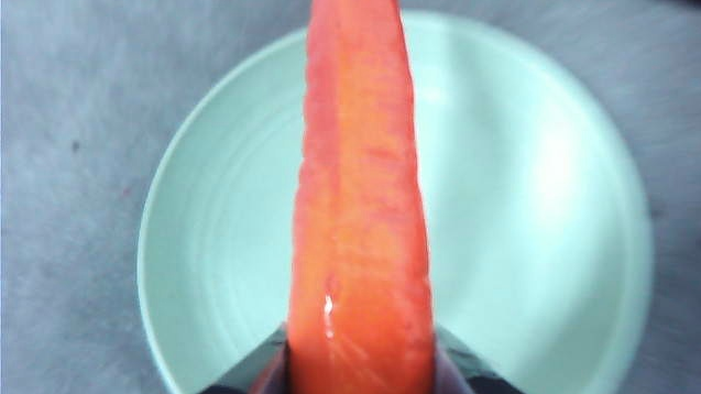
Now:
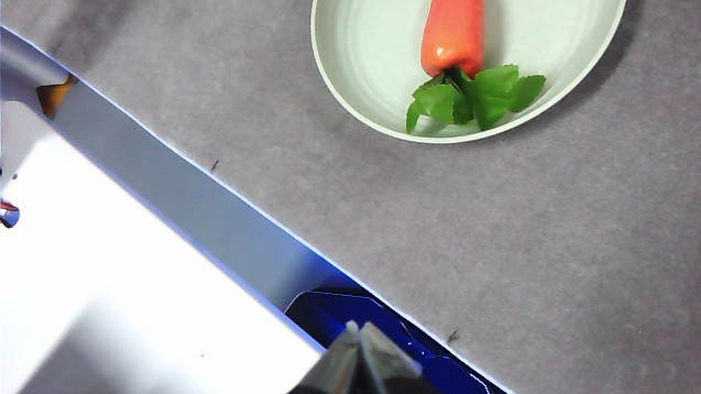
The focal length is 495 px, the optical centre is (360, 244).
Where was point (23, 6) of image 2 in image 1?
out of view
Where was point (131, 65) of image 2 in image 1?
out of view
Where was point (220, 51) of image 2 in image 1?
[4, 263]
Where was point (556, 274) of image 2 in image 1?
out of view
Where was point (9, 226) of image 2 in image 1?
out of view
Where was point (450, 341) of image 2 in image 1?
out of view
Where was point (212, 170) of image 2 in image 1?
out of view
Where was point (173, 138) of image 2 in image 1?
out of view
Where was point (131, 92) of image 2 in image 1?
out of view
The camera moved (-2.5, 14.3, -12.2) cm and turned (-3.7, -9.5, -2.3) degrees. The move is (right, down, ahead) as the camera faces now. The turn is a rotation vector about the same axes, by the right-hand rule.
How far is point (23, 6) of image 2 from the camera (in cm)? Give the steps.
Match in image 1: out of view, so can't triangulate
Depth by eye: about 49.6 cm
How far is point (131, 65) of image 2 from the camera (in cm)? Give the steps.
Match in image 1: out of view, so can't triangulate
Depth by eye: about 43.2 cm
